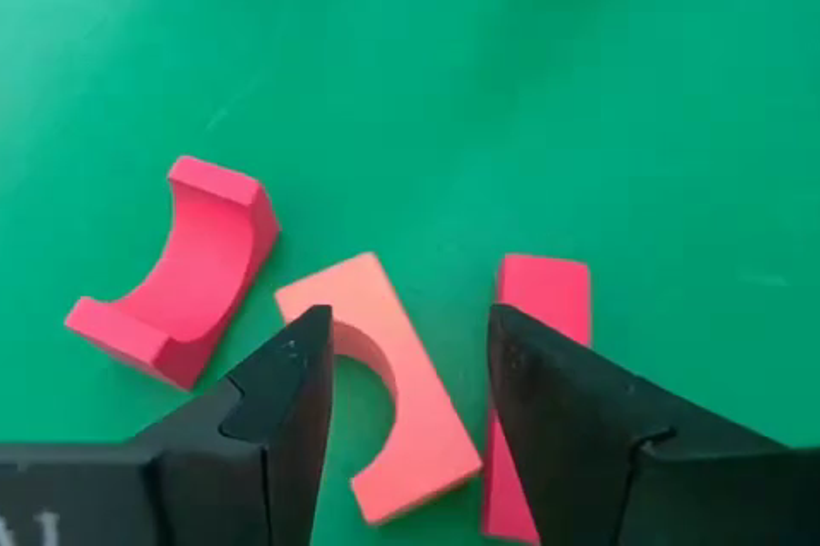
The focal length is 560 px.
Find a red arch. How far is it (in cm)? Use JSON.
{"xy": [175, 273], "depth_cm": 17.1}
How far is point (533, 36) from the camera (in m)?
0.23
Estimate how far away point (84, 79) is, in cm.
23.1
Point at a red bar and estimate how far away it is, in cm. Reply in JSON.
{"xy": [543, 300], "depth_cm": 15.2}
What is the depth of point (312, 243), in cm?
18.6
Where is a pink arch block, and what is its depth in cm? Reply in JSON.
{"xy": [420, 404], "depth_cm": 13.3}
